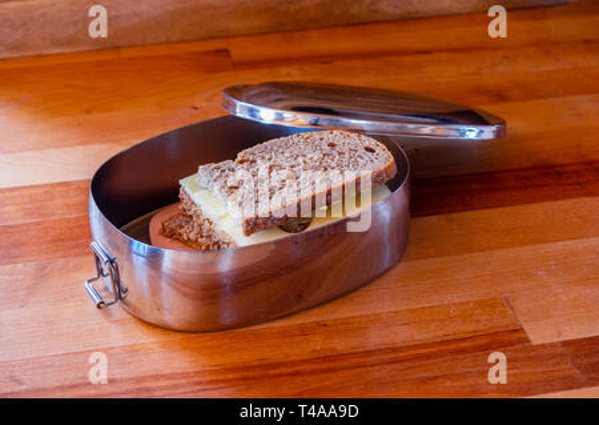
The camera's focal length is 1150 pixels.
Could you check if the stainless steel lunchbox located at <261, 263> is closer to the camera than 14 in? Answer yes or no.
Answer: no
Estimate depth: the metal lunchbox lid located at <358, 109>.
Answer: 23.8 in
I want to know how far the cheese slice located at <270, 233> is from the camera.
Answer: 23.0 in
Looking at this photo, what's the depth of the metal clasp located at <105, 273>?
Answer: 23.5 in
